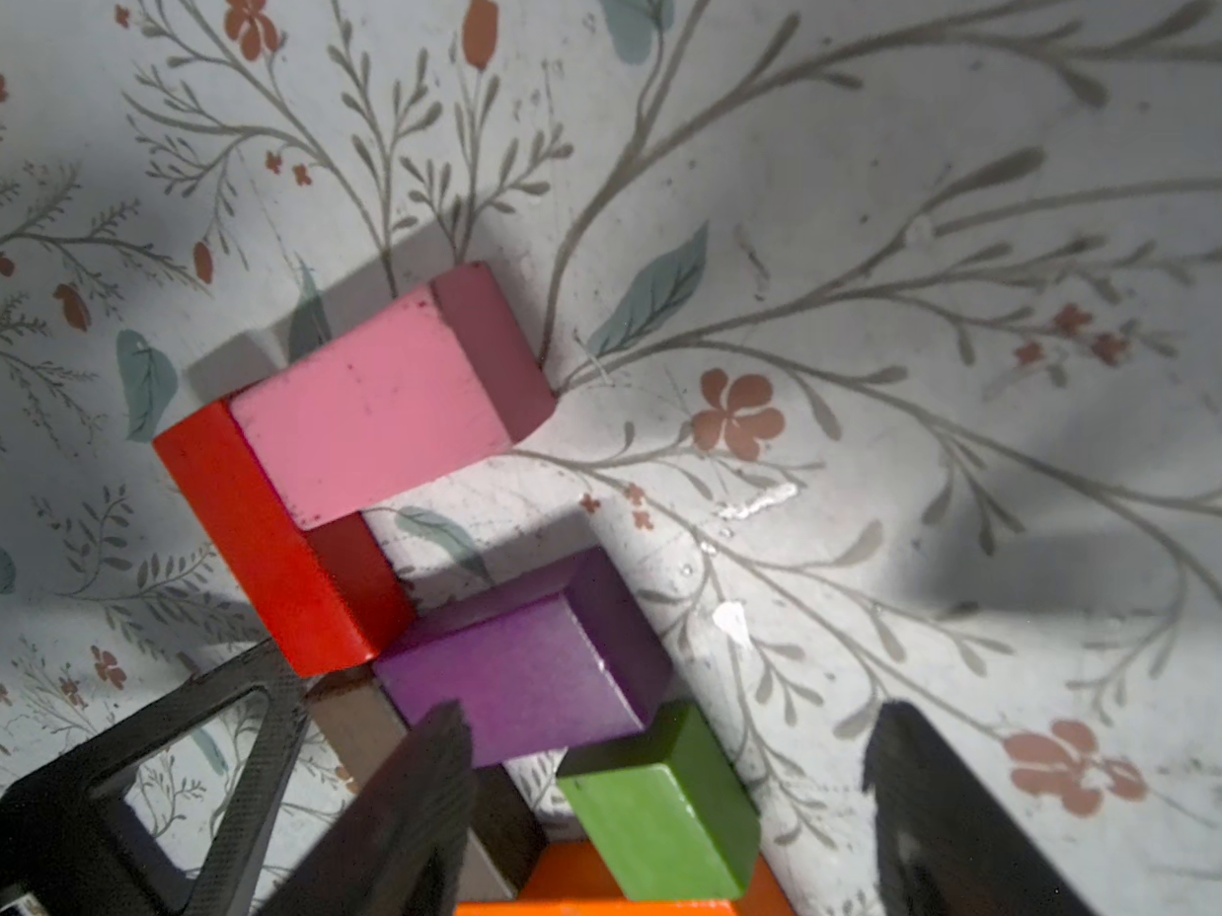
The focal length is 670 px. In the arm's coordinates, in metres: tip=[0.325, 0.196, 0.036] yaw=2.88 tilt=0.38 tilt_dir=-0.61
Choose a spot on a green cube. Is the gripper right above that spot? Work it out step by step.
Green cube: at (652, 788)
Going straight down, the gripper lands at: (744, 601)
Gap right in the picture ≈ -0.013 m
Gap up in the picture ≈ -0.032 m
Picture right, in the arm's axes = (cos(yaw), sin(yaw)) = (cos(2.88), sin(2.88)) = (-0.966, 0.259)
Picture up, in the arm's axes = (-sin(yaw), cos(yaw)) = (-0.259, -0.966)
Move = gap right × picture right + gap up × picture up = -0.013 × (-0.966, 0.259) + (-0.032) × (-0.259, -0.966) = (0.021, 0.028) m
Target = tip + move = (0.325, 0.196) + (0.021, 0.028) = (0.346, 0.224) m
Length of the move = √(0.021² + 0.028²) = 0.035 m
Lined up (within 0.02 m)? 0.035 ≥ 0.02, so no
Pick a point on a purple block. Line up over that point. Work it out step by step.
Purple block: at (547, 652)
Going straight down, the gripper lands at: (744, 601)
Gap right in the picture ≈ -0.035 m
Gap up in the picture ≈ -0.010 m
Picture right, in the arm's axes = (cos(yaw), sin(yaw)) = (cos(2.88), sin(2.88)) = (-0.966, 0.259)
Picture up, in the arm's axes = (-sin(yaw), cos(yaw)) = (-0.259, -0.966)
Move = gap right × picture right + gap up × picture up = -0.035 × (-0.966, 0.259) + (-0.010) × (-0.259, -0.966) = (0.036, 0.001) m
Target = tip + move = (0.325, 0.196) + (0.036, 0.001) = (0.361, 0.197) m
Length of the move = √(0.036² + 0.001²) = 0.036 m
Already lined up (within 0.02 m)? 0.036 ≥ 0.02, so no
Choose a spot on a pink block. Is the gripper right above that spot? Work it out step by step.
Pink block: at (422, 393)
Going straight down, the gripper lands at: (744, 601)
Gap right in the picture ≈ -0.052 m
Gap up in the picture ≈ 0.037 m
Picture right, in the arm's axes = (cos(yaw), sin(yaw)) = (cos(2.88), sin(2.88)) = (-0.966, 0.259)
Picture up, in the arm's axes = (-sin(yaw), cos(yaw)) = (-0.259, -0.966)
Move = gap right × picture right + gap up × picture up = -0.052 × (-0.966, 0.259) + 0.037 × (-0.259, -0.966) = (0.041, -0.049) m
Target = tip + move = (0.325, 0.196) + (0.041, -0.049) = (0.366, 0.147) m
Length of the move = √(0.041² + (-0.049)²) = 0.064 m
Lined up (within 0.02 m)? 0.064 ≥ 0.02, so no
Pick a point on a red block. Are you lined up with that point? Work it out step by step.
Red block: at (317, 578)
Going straight down, the gripper lands at: (744, 601)
Gap right in the picture ≈ -0.090 m
Gap up in the picture ≈ -0.009 m, ignoring height (the point only appears above the landing spot because of the viewpoint)
Picture right, in the arm's axes = (cos(yaw), sin(yaw)) = (cos(2.88), sin(2.88)) = (-0.966, 0.259)
Picture up, in the arm's axes = (-sin(yaw), cos(yaw)) = (-0.259, -0.966)
Move = gap right × picture right + gap up × picture up = -0.090 × (-0.966, 0.259) + (-0.009) × (-0.259, -0.966) = (0.089, -0.015) m
Target = tip + move = (0.325, 0.196) + (0.089, -0.015) = (0.414, 0.181) m
Length of the move = √(0.089² + (-0.015)²) = 0.090 m
Lined up (within 0.02 m)? 0.090 ≥ 0.02, so no
